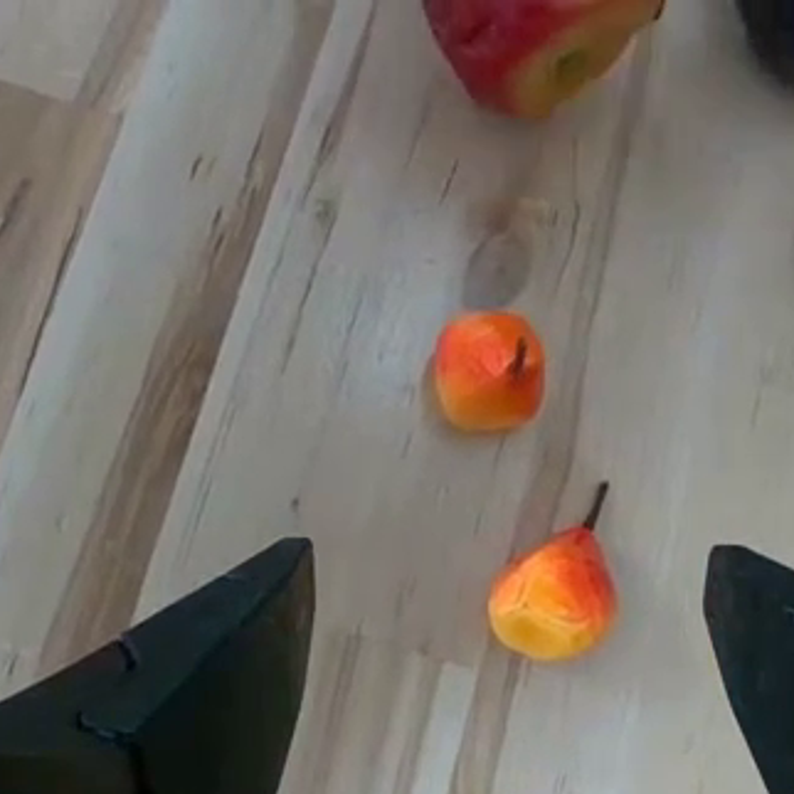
Quick check: fingertips to the small fruit at (489, 366), along the approach axis, how far? A rough figure will do.
approximately 9 cm

